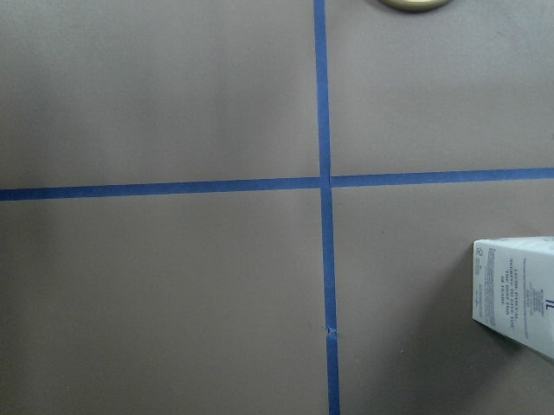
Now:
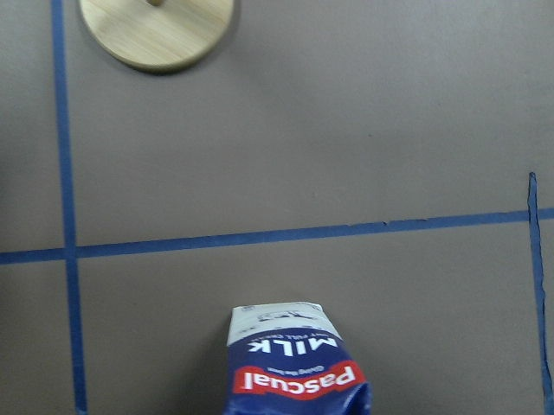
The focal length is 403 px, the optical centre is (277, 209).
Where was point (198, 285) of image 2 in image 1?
[442, 218]
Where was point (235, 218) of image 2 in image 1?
[478, 155]
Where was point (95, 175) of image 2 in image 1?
[350, 110]
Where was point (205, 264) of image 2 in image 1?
[449, 198]
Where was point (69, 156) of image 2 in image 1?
[326, 91]
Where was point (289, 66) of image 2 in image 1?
[536, 9]
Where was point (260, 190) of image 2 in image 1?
[504, 129]
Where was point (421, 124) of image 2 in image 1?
out of view
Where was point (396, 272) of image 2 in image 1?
out of view
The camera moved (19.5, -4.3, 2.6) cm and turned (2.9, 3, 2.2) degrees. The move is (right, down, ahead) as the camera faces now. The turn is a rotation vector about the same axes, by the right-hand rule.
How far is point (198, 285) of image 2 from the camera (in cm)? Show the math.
In image 1: (442, 218)
Lens distortion: small
Without the rotation = (442, 218) rotated by (-2.9, -3, -2.2) degrees = (419, 232)
Disparity in x = 419 - 198 = 221 px
Pixels from centre = 419 - 277 = 142 px
Depth = (focal length * move right - pixels from centre * move ahead) / disparity = (403 * 19.5 - 142 * 2.6) / 221 = (7858.5 - 369.2) / 221 = 7489.3 / 221 = 33.9 cm
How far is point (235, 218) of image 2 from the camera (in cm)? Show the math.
In image 1: (478, 155)
Lens distortion: small
Without the rotation = (478, 155) rotated by (-2.9, -3, -2.2) degrees = (449, 170)
Disparity in x = 449 - 235 = 214 px
Pixels from centre = 449 - 277 = 172 px
Depth = (focal length * move right - pixels from centre * move ahead) / disparity = (403 * 19.5 - 172 * 2.6) / 214 = (7858.5 - 447.2) / 214 = 7411.3 / 214 = 34.6 cm
